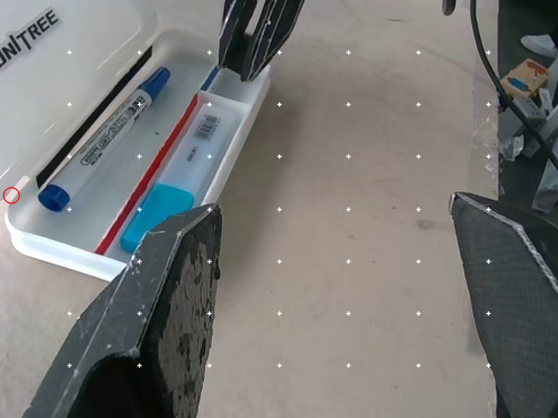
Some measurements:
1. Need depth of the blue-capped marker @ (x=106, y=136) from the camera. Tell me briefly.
Roughly 24.6cm.
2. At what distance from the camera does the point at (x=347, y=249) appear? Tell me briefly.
Roughly 24.0cm from the viewpoint.
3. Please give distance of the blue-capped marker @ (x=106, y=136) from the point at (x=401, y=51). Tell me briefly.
Straight line: 26.2cm.
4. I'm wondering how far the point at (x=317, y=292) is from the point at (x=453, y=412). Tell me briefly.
Roughly 8.0cm.
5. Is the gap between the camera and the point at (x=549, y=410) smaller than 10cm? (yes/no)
yes
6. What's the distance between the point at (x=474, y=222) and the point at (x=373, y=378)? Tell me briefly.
Just about 13.1cm.
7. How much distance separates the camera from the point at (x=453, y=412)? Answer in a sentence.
The camera is 19.5cm from the point at (x=453, y=412).
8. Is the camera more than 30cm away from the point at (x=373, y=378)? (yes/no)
no
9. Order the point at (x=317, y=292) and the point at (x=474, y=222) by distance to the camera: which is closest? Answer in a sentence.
The point at (x=474, y=222) is the nearer one.
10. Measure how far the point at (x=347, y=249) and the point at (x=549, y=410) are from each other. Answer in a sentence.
My estimate is 17.6cm.
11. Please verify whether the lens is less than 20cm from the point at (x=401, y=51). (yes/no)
no
